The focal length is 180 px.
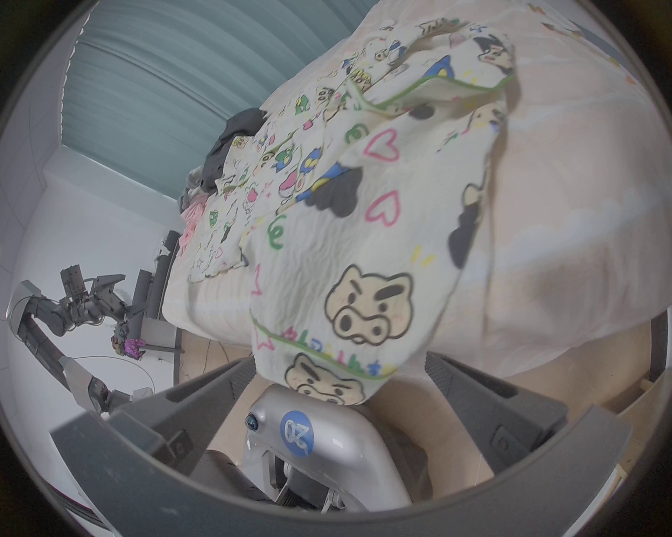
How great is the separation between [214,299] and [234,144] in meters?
0.479

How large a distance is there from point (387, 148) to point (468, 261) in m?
0.076

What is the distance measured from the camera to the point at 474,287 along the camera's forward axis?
67 millimetres

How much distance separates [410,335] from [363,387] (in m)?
0.042

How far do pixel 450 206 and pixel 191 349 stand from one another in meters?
2.349

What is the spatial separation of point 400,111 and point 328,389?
0.207 m

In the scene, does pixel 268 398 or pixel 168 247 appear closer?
pixel 268 398

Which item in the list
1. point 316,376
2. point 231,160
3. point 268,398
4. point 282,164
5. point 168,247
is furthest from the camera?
point 168,247

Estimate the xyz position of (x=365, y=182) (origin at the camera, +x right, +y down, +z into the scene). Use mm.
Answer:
(16, -48, 95)

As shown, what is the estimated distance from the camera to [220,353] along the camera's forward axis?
1.087 meters

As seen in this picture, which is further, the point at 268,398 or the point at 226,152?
the point at 226,152

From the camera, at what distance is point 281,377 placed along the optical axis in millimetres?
107

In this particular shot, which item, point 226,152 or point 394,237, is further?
point 226,152

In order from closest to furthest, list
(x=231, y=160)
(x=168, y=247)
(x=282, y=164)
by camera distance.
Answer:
(x=282, y=164) < (x=231, y=160) < (x=168, y=247)

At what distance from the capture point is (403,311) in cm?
8.3

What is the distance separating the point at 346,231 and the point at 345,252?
0.012 m

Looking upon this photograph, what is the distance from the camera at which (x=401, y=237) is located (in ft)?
0.284

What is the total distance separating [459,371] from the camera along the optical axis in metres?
0.061

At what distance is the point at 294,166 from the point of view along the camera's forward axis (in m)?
0.184

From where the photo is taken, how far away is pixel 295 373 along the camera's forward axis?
104 millimetres

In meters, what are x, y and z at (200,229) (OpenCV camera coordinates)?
(-0.462, -0.133, 0.524)

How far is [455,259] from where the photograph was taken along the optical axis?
7.2cm

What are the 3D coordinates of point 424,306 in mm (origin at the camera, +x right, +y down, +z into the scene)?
(42, 17, 79)
